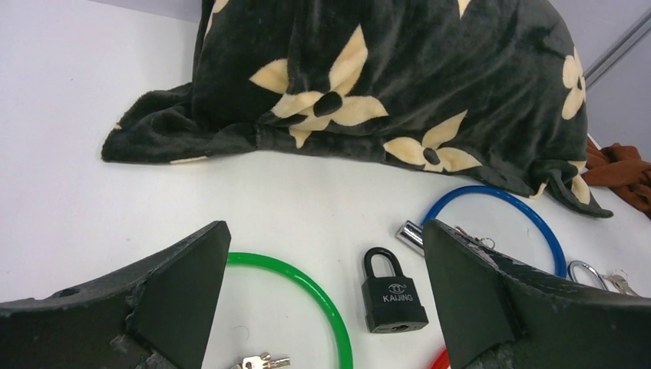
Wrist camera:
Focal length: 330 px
Q: how far are the fingertips from the black lock, in millimeters?
=> around 195mm
